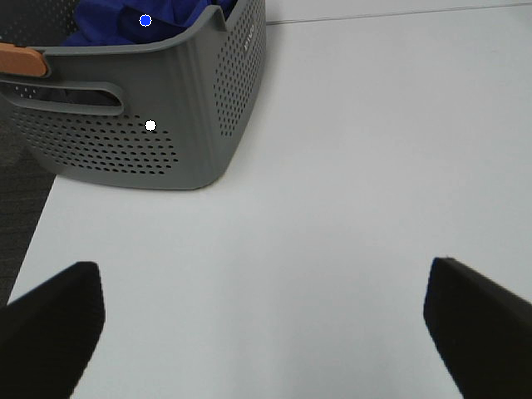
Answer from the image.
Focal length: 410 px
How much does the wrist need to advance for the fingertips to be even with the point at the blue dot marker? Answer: About 42.2 cm.
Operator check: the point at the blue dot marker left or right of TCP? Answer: Left.
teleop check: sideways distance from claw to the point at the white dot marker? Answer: Left 10.1 cm.
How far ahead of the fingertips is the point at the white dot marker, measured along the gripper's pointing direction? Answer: About 27.4 cm.
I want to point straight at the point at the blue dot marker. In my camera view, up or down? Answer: Up.
